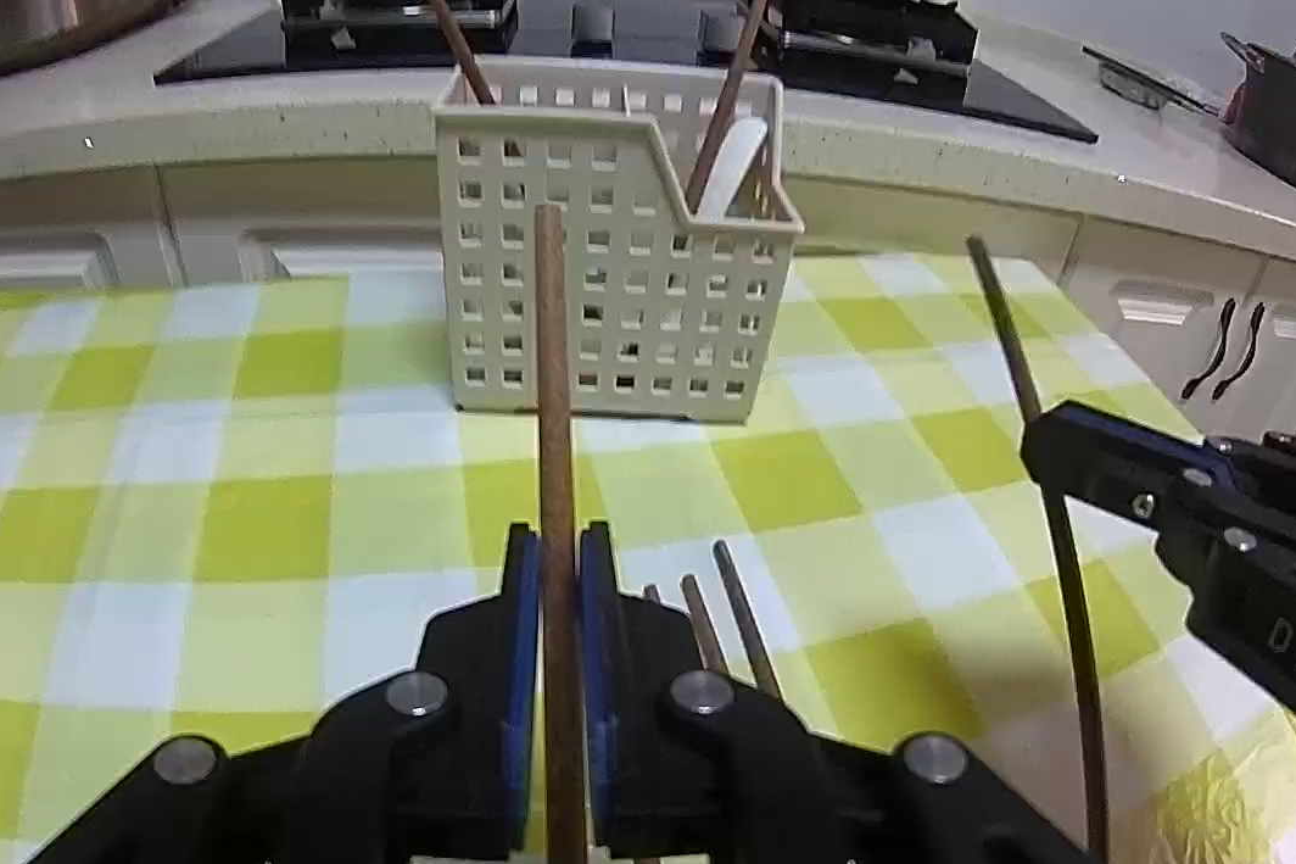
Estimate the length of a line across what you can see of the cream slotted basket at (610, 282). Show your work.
Physical size ≈ 14.4 cm
Opposite edges: (439, 231), (793, 250)
Size in the image = √((793 − 439)² + (250 − 231)²) = 355 px
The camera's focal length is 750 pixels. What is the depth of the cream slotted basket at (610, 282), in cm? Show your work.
Depth = focal length × physical size / size in the image = 750 × 14.4 / 355 = 30.4 cm
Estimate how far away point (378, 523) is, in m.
0.296
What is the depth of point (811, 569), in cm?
28.4
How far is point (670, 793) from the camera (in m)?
0.065
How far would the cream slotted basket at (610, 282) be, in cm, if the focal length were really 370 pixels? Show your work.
Depth = focal length × physical size / size in the image = 370 × 14.4 / 355 = 15.0 cm
